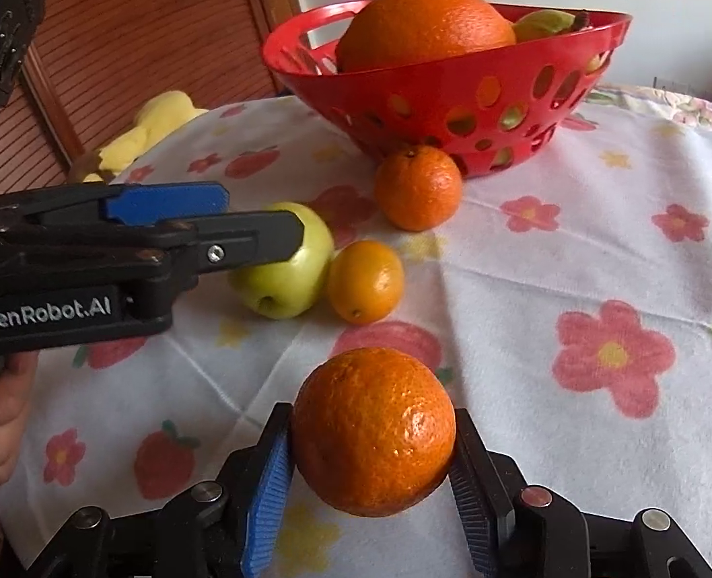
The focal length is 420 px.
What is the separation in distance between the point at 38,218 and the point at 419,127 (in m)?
0.18

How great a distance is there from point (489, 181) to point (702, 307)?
0.14m

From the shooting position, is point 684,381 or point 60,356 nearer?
point 684,381

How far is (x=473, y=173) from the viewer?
9.33 inches

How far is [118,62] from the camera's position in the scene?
0.71 metres

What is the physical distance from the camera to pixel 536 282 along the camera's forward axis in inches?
6.98

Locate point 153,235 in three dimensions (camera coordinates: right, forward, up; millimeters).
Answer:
(-55, 102, 15)

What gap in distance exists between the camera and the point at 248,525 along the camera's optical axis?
0.07m

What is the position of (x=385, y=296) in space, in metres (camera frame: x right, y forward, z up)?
(0.012, 0.166, -0.003)

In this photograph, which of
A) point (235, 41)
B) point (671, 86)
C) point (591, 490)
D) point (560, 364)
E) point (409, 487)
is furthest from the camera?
point (671, 86)

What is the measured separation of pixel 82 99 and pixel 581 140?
2.931 feet

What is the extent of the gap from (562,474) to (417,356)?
0.07 metres

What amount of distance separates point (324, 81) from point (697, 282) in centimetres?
20.6

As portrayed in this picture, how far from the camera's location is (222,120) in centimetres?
43.9

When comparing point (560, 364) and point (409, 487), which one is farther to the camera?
point (560, 364)

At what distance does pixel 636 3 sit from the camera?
114.5cm

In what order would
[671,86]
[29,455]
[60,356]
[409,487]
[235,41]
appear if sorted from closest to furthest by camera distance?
[409,487], [29,455], [60,356], [235,41], [671,86]

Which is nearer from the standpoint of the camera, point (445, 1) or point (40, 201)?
point (40, 201)

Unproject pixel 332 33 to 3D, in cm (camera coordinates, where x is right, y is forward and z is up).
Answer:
(-13.5, 193.5, 137.9)

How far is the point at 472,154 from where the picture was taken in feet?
0.70

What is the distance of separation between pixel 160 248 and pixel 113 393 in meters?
0.13

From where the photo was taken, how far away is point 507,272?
186mm

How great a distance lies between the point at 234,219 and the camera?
0.419 feet
